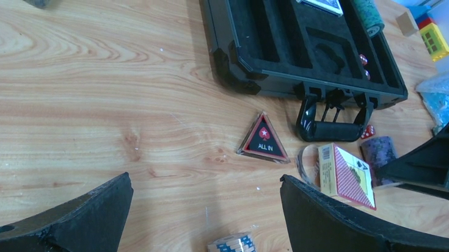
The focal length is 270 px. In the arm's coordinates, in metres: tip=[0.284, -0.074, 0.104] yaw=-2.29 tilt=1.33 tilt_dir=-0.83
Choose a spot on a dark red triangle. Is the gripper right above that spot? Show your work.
Dark red triangle: at (261, 146)
Where the gripper would land: (158, 209)
Error right in the picture: about 0.110 m
Error up in the picture: about 0.079 m
Picture right, in the arm's axes = (cos(yaw), sin(yaw)) = (cos(-2.29), sin(-2.29)) = (-0.659, -0.752)
Picture up, in the arm's axes = (-sin(yaw), cos(yaw)) = (0.752, -0.659)
Move = error right * picture right + error up * picture up = 0.110 * (-0.659, -0.752) + 0.079 * (0.752, -0.659) = (-0.013, -0.135) m
Goal = tip + move = (0.284, -0.074) + (-0.013, -0.135) = (0.271, -0.209) m
Distance to move = sqrt((-0.013)^2 + (-0.135)^2) = 0.136 m
Lined up (within 0.02 m)? 0.136 >= 0.02, so no
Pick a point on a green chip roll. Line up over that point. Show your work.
Green chip roll: at (369, 21)
Where the gripper would land: (158, 209)
Error right in the picture: about 0.305 m
Error up in the picture: about 0.320 m
Picture right, in the arm's axes = (cos(yaw), sin(yaw)) = (cos(-2.29), sin(-2.29)) = (-0.659, -0.752)
Picture up, in the arm's axes = (-sin(yaw), cos(yaw)) = (0.752, -0.659)
Move = error right * picture right + error up * picture up = 0.305 * (-0.659, -0.752) + 0.320 * (0.752, -0.659) = (0.040, -0.440) m
Goal = tip + move = (0.284, -0.074) + (0.040, -0.440) = (0.324, -0.514) m
Distance to move = sqrt(0.040^2 + (-0.440)^2) = 0.442 m
Lined up already (within 0.02 m)? 0.442 >= 0.02, so no
